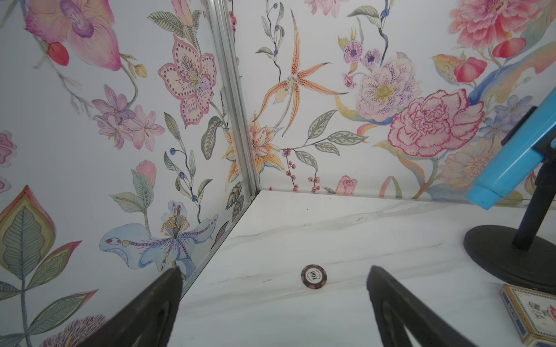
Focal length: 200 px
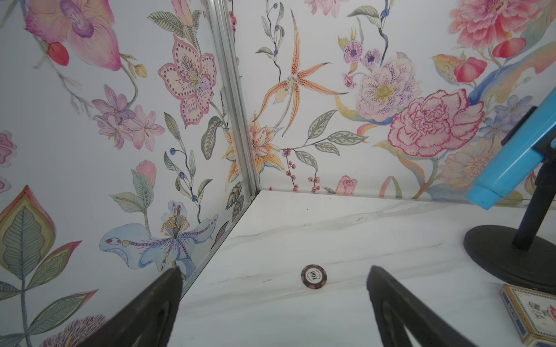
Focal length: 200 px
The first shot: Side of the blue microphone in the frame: right.
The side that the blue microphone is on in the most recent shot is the right.
